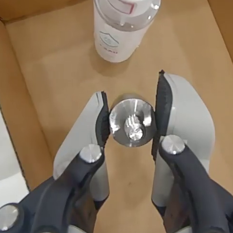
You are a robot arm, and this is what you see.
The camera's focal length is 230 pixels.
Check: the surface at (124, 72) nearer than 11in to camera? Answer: yes
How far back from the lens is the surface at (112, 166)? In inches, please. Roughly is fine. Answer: approx. 9in
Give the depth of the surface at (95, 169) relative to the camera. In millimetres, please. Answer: approx. 88mm
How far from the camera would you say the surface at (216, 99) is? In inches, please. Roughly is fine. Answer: approx. 9in
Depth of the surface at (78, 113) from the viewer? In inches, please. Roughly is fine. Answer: approx. 9in
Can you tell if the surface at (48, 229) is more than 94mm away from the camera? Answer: no
